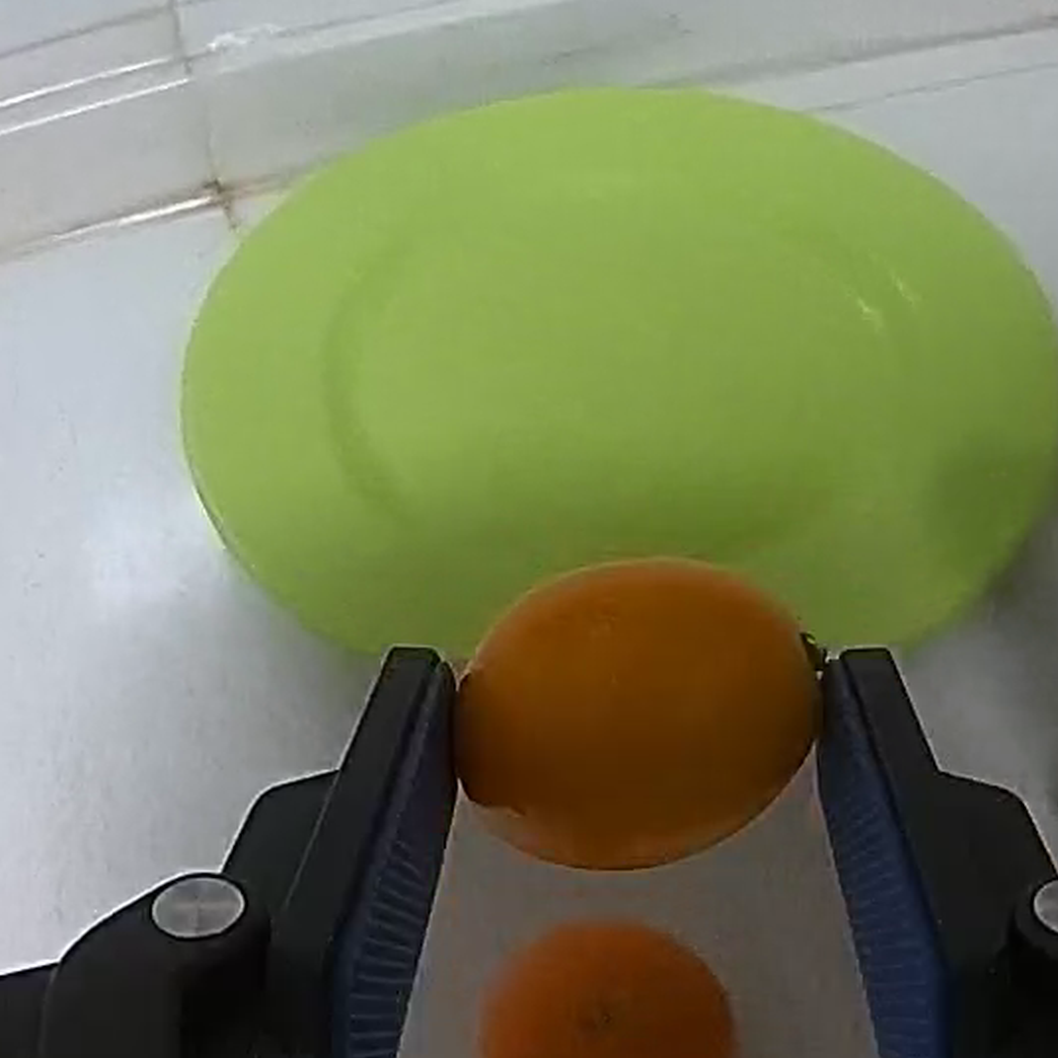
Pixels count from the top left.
Question: How far apart are the orange near (632, 711) and the green plate near (533, 338) in real space, point to point?
a. 213mm b. 124mm c. 73mm
Answer: a

Question: Would the orange near (632, 711) make it through a 60mm-wide passage?
a. Yes b. No
Answer: a

Question: Which sits further from the lens, the green plate or the orange near (632, 711)?
a. the orange b. the green plate
Answer: b

